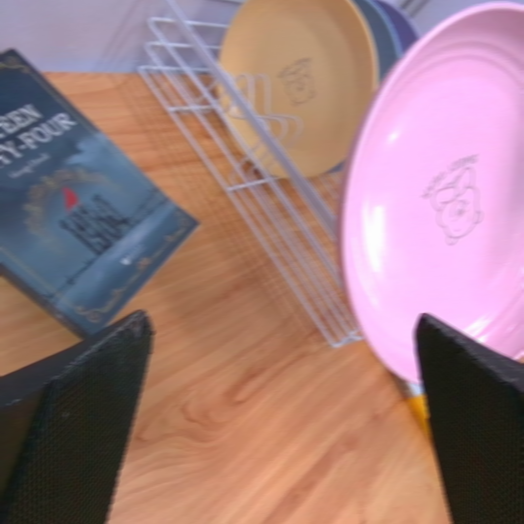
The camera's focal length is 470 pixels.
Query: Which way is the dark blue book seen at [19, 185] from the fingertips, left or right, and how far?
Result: Left by 7.7 inches
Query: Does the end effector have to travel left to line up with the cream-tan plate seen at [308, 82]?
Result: No
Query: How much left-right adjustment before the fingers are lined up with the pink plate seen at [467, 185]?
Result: Right by 4.2 inches
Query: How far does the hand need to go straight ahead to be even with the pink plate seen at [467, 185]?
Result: About 5.2 inches
